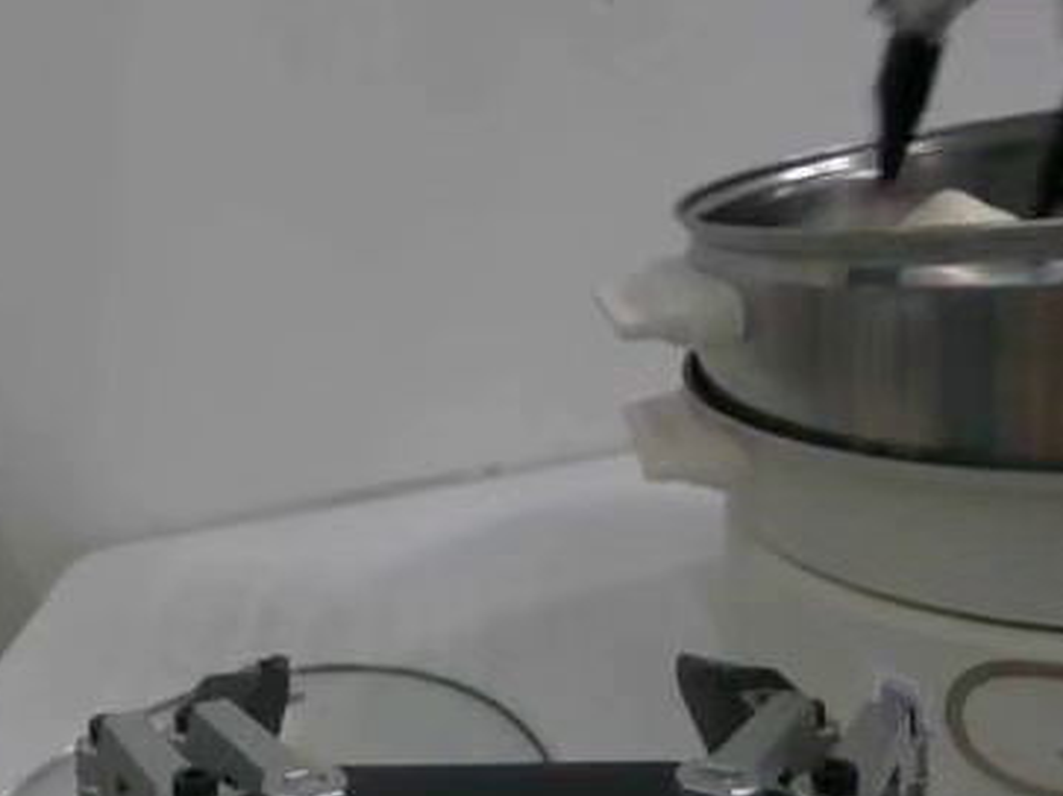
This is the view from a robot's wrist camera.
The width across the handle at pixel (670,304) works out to 5.7 cm.
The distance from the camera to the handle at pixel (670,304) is 35.7 cm.
